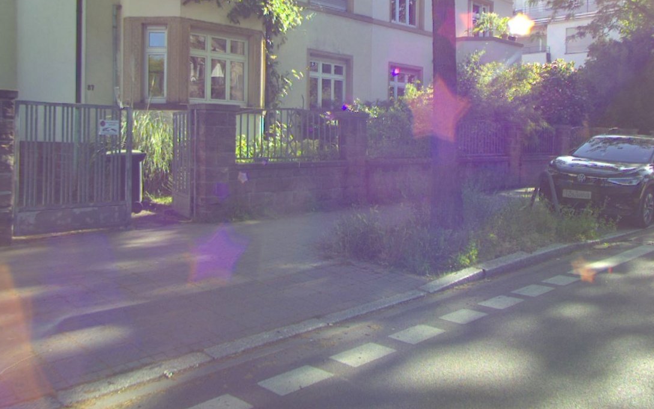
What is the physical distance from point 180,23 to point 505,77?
12.7 metres

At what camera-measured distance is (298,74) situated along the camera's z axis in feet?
56.6

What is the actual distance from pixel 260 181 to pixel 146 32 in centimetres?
538

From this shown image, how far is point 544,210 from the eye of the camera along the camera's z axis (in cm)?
1029

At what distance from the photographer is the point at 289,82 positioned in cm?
1655

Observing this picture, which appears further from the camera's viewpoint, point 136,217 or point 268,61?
point 268,61

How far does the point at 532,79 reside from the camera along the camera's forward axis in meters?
24.7

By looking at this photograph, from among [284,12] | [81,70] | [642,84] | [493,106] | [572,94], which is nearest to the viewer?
[81,70]

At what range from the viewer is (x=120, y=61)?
12.2 m

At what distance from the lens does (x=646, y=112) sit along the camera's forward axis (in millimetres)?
27143

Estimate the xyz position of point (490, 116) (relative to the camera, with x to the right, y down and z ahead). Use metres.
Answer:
(4.51, -2.37, 16.71)

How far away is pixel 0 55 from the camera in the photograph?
15079mm

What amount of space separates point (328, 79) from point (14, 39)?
931cm

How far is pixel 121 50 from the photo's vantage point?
42.8 feet

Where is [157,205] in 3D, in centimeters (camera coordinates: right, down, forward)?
(-312, 2, 1079)

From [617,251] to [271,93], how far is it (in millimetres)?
10187

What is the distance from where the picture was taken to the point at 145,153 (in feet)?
38.5

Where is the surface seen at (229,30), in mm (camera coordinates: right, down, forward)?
(-2342, -4021, 13889)

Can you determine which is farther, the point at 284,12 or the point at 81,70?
the point at 284,12

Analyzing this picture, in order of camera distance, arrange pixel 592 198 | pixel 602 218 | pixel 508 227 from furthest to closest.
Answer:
pixel 602 218 > pixel 592 198 > pixel 508 227

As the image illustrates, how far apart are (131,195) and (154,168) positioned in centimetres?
333

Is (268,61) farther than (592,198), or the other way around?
(268,61)

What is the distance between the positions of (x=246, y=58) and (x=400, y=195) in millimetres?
5109
